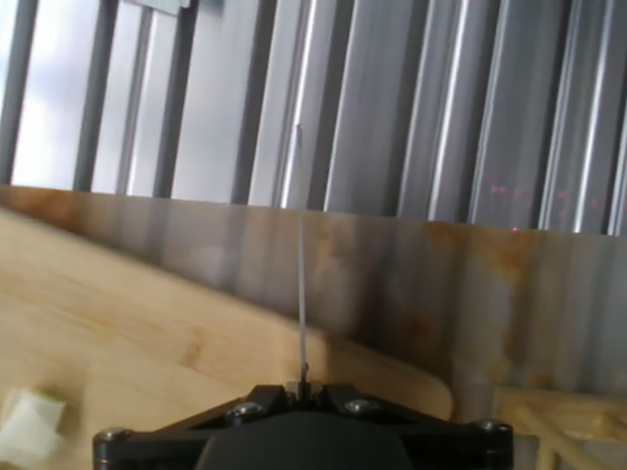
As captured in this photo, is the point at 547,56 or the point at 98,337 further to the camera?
the point at 547,56

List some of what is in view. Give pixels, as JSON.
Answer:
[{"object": "blade", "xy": [302, 306]}]

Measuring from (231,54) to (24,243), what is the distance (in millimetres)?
140

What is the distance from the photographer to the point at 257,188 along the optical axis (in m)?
0.310

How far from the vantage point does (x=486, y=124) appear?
31.8 centimetres

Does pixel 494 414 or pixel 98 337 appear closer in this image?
pixel 98 337

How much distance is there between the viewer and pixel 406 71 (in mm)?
314

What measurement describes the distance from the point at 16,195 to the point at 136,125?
6.9 centimetres

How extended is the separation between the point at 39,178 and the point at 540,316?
0.272 m

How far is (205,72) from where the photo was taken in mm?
307

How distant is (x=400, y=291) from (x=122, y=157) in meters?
0.162

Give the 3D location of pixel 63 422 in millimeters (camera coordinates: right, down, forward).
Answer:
(-121, 91, 288)

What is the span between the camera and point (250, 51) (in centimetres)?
30.8

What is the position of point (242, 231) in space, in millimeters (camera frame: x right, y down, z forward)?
(-37, -2, 308)

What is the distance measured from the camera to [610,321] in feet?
1.059

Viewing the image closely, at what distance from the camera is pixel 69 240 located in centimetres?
28.7

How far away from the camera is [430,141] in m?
0.316
